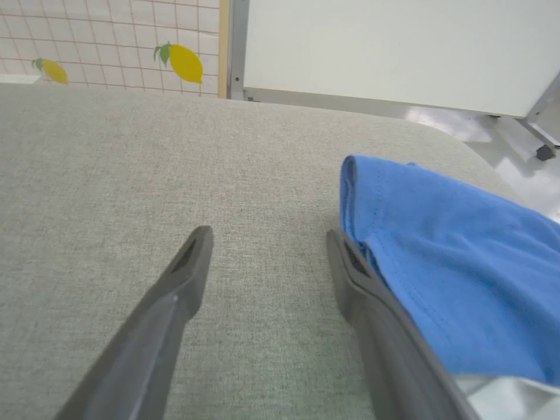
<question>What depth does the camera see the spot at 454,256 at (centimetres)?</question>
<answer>I'd estimate 13.8 cm.</answer>
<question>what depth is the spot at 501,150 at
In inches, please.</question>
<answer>Looks like 45.2 in.</answer>
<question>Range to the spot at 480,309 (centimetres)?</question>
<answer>Around 12.3 cm.</answer>
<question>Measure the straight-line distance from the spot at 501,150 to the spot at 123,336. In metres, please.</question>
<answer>roughly 1.426 m</answer>
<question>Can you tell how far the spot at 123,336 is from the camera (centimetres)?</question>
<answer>Approximately 6.1 cm.</answer>
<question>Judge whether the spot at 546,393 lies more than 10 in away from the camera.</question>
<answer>no</answer>
